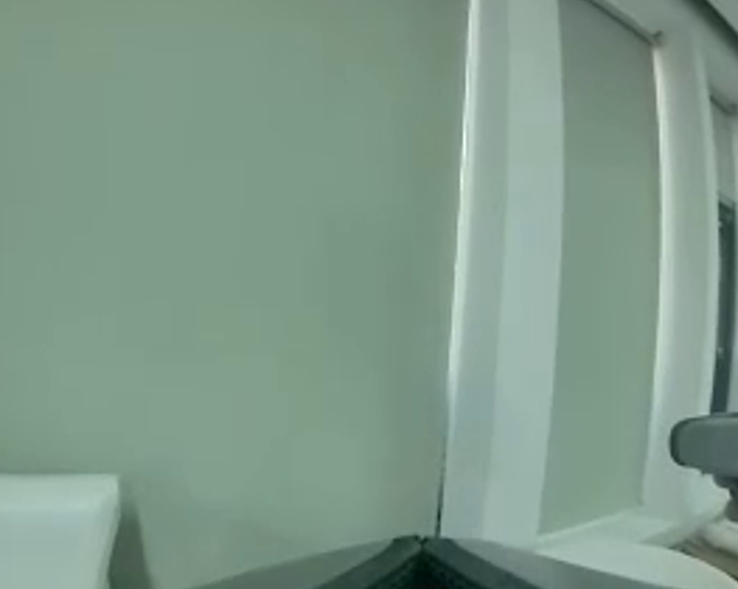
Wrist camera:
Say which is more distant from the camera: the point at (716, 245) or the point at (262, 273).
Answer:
The point at (716, 245) is further away.
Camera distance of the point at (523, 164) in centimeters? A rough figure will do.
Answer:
I'd say 110 cm.
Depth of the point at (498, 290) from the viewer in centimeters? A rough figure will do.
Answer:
106 cm from the camera.
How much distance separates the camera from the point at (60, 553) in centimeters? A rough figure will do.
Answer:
Approximately 50 cm.
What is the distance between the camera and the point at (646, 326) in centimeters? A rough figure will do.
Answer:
It's about 152 cm away.
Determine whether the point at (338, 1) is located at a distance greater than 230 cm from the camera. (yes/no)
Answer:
no
